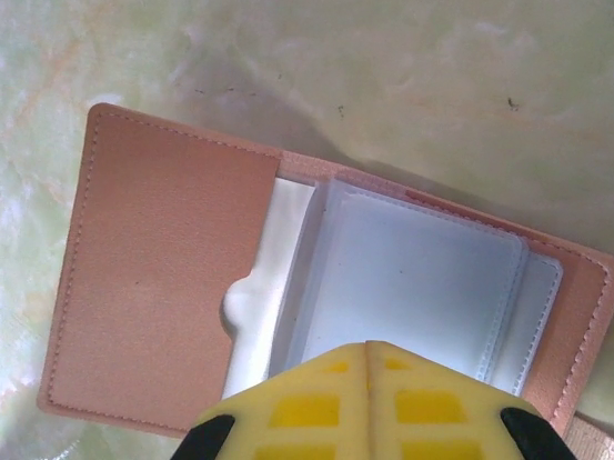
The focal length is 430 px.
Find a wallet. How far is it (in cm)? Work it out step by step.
Location: (173, 199)
Endpoints: (65, 256), (595, 357)
Size in pixels = √((595 − 65)² + (357 − 256)²) = 540 px
Actual size ≈ 15.5 cm
Depth = focal length × actual size / size in pixels = 430 × 15.5 / 540 = 12.3 cm
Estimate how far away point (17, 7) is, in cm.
24.4
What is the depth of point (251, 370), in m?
0.145
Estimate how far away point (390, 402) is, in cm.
6.7
